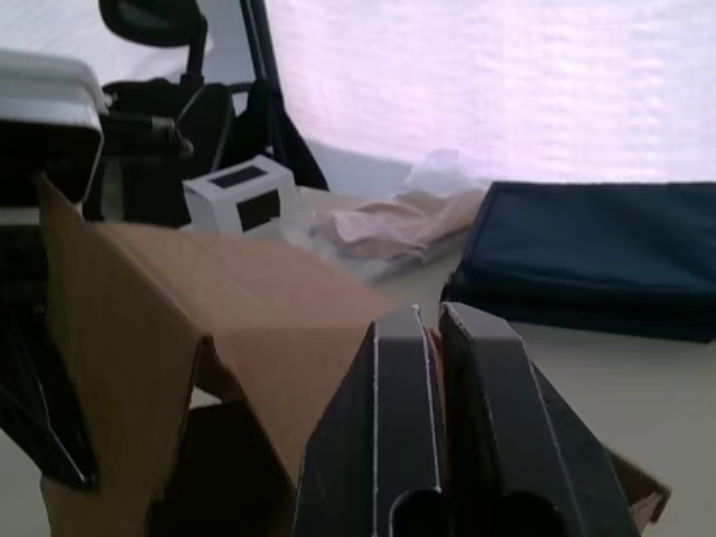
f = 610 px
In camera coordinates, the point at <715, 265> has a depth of 46.9 cm.
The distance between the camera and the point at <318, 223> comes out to 73.7 cm.
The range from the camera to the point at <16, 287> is 20.2 cm.
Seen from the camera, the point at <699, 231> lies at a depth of 49.7 cm.
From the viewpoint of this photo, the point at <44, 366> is 17.7 cm away.
